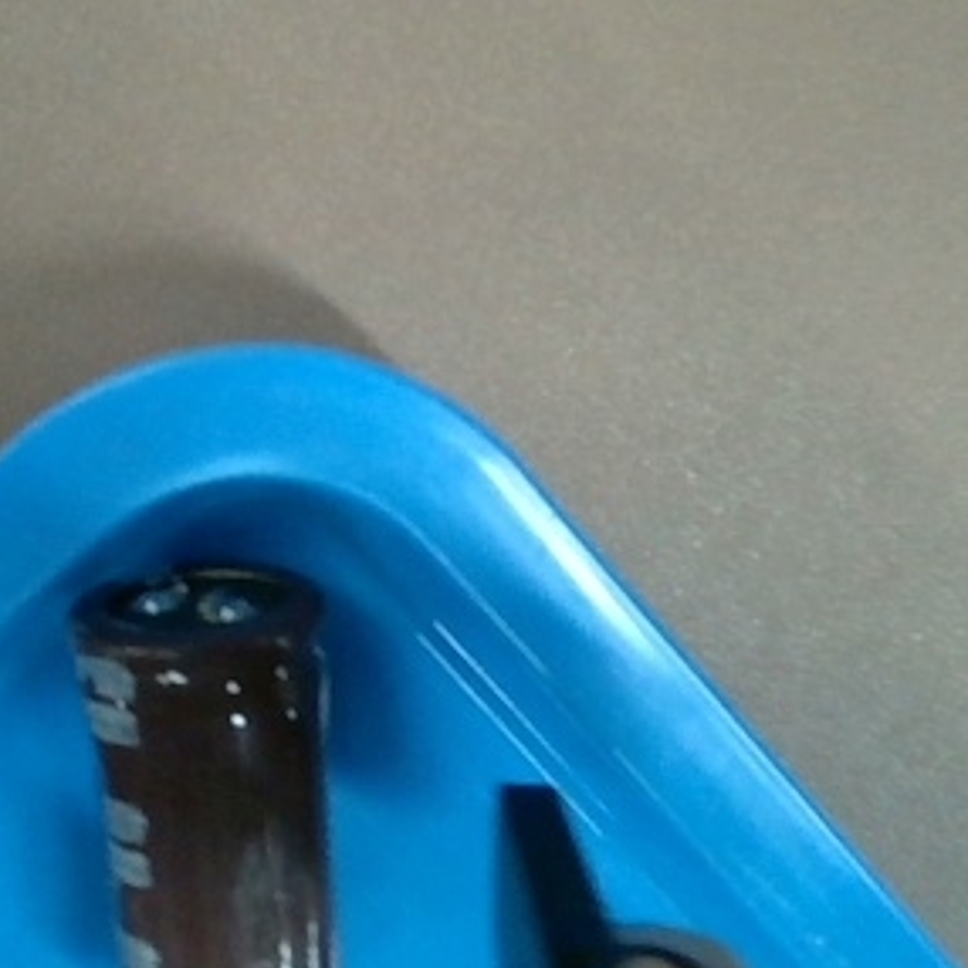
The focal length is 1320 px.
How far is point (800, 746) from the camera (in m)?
0.18
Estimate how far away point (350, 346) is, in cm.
16.3
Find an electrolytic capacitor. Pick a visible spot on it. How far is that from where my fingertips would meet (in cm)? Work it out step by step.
Where the fingertips would meet: at (226, 886), depth ≈ 16.4 cm
Electrolytic capacitor: at (218, 871), depth ≈ 14.0 cm
Ahead = object depth − fingertip depth = 14.0 − 16.4 = -2.4 cm
Right of the fingertips ≈ 0.1 cm
Down from the fingertips ≈ -1.1 cm
Distance = √(ahead² + right² + down²) = √((-2.4)² + 0.1² + (-1.1)²) = 2.6 cm
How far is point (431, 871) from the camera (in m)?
0.17
